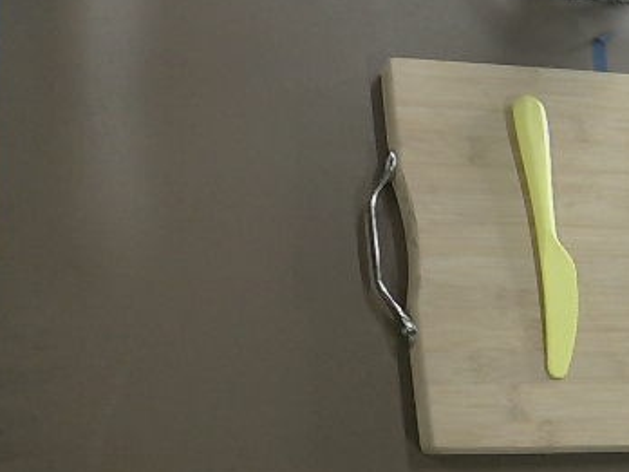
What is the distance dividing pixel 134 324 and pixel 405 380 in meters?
0.154

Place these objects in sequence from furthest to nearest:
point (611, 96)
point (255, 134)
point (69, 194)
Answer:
point (611, 96) > point (255, 134) > point (69, 194)

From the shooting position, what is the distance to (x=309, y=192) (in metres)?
0.503

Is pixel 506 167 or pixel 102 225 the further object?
pixel 506 167

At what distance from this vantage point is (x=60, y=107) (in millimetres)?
488

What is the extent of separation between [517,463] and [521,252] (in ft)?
0.399

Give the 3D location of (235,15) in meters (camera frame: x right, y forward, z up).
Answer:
(-0.050, 0.539, 0.141)

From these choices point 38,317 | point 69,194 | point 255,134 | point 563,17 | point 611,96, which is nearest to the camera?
point 38,317

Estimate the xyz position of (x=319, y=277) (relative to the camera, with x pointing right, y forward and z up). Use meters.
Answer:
(0.002, 0.484, -0.024)

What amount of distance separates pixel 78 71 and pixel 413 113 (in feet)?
0.671

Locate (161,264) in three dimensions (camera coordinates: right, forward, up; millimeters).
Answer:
(-85, 466, -16)

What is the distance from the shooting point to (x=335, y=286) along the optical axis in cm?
48.4

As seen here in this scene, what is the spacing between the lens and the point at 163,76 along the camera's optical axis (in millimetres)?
511

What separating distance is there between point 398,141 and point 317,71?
71mm

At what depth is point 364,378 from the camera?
0.467 metres

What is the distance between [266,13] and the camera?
0.545m

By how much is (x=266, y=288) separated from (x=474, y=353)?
0.122 m

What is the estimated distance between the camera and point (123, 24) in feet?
1.700

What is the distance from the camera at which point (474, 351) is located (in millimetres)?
473

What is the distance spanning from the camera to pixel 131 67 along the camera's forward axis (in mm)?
508

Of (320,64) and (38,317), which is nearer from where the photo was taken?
(38,317)

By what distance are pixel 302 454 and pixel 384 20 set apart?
289 mm

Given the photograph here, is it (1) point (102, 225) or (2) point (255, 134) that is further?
(2) point (255, 134)
